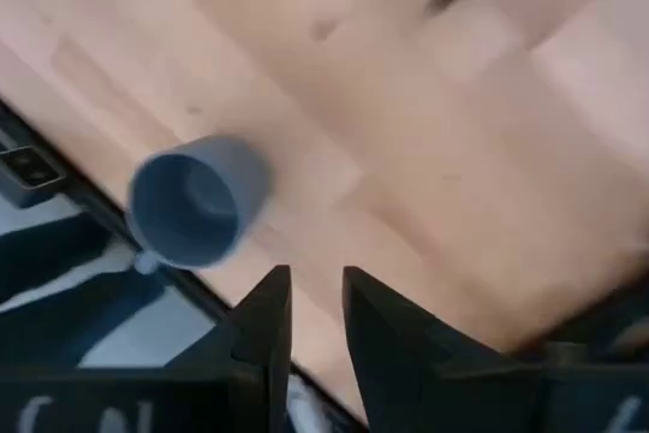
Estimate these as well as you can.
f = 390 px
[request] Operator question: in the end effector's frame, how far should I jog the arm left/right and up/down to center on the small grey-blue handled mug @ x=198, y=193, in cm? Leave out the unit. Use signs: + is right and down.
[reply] (-9.1, 5.0)
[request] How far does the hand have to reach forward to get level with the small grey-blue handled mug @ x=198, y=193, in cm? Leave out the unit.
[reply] 24.4
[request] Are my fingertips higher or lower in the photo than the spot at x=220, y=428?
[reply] higher
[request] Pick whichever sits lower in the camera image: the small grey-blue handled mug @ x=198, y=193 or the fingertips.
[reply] the fingertips
